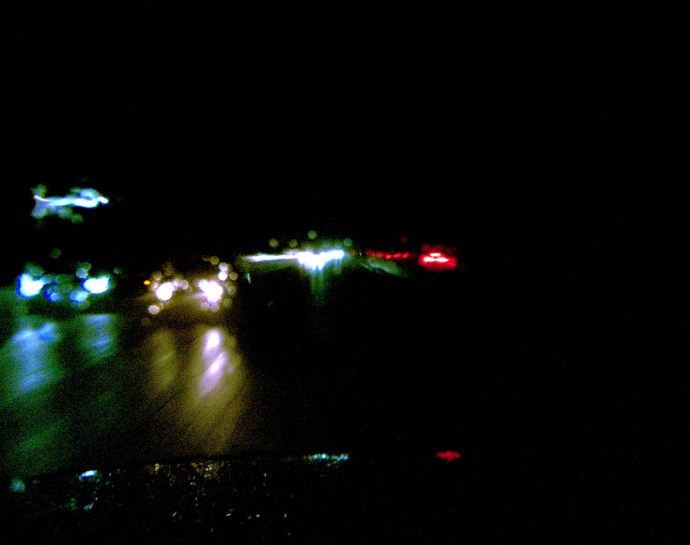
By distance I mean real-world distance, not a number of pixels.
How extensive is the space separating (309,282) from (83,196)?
430 inches

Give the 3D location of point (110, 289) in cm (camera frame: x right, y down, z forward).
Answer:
(-699, 49, 1148)

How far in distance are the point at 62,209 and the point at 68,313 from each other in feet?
10.2

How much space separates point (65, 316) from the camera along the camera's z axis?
441 inches

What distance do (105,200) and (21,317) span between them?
13.5ft

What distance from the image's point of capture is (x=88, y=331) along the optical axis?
8918mm

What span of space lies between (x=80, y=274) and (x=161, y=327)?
431 cm

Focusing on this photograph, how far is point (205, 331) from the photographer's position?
9.01 meters

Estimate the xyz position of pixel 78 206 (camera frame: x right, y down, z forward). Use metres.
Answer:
(-7.94, -1.96, 11.35)

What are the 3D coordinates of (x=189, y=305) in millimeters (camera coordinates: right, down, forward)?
(-3687, 781, 9211)

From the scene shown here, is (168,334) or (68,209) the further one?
(68,209)

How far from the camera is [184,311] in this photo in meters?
9.21

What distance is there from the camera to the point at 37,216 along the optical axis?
11.3 metres

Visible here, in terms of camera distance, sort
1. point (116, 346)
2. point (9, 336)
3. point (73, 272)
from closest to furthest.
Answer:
point (116, 346) → point (9, 336) → point (73, 272)

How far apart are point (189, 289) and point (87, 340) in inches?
90.1

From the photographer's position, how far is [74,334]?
865 centimetres

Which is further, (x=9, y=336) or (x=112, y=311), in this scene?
(x=112, y=311)

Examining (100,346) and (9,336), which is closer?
(100,346)

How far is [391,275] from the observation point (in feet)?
69.5

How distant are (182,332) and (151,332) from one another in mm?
681

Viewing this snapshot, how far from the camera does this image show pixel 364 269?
1244 inches

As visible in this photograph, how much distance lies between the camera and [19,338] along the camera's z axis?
8201mm

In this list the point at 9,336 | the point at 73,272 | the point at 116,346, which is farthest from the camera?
the point at 73,272
